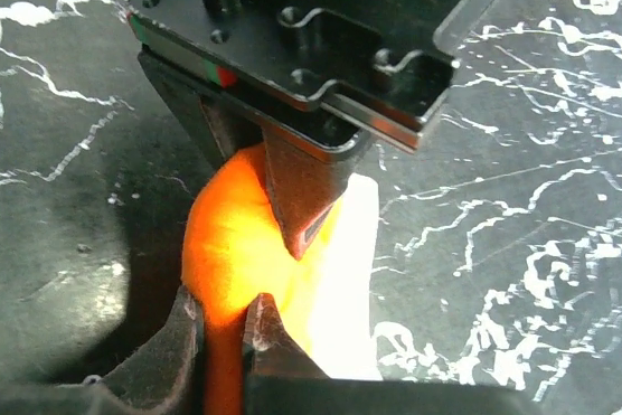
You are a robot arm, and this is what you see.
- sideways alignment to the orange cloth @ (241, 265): right 0.3 cm
